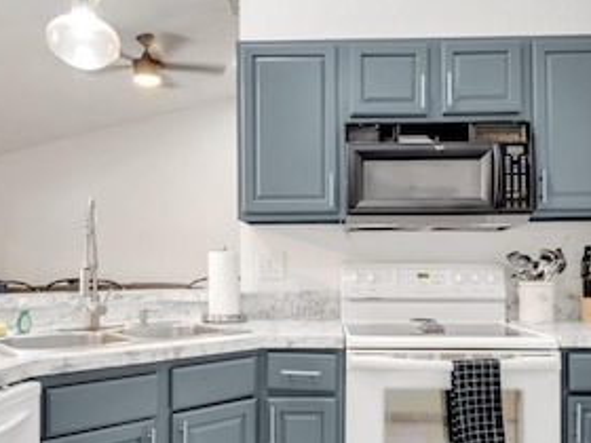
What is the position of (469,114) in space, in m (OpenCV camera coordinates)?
(0.74, -0.44, 2.26)

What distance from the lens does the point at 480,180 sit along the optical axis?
216cm

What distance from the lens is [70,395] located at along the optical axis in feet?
4.83

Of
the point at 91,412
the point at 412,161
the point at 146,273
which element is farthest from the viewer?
the point at 146,273

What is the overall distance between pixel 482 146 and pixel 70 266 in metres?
5.69

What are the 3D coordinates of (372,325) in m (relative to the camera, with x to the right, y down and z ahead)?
(0.34, 0.46, 2.25)

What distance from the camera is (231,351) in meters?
1.81

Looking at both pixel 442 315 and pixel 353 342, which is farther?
pixel 442 315

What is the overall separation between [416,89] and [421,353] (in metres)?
1.13

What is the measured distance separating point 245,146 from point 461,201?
92 cm

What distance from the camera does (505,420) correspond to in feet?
5.73

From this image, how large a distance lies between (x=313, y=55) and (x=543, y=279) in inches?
54.8

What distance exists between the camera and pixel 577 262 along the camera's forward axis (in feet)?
7.94

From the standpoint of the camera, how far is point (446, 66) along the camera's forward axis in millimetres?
2286

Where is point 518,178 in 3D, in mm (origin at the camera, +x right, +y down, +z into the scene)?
(909, -167, 2147)

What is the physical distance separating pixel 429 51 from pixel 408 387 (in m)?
1.39

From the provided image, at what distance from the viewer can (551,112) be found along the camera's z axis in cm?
224

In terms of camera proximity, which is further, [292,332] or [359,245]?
[359,245]

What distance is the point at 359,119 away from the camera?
229 cm

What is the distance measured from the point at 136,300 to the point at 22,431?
1.20 meters

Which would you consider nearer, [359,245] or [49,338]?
[49,338]

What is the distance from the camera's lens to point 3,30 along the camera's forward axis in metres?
3.98

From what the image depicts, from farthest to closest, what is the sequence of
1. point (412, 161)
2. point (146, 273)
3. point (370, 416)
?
point (146, 273) → point (412, 161) → point (370, 416)
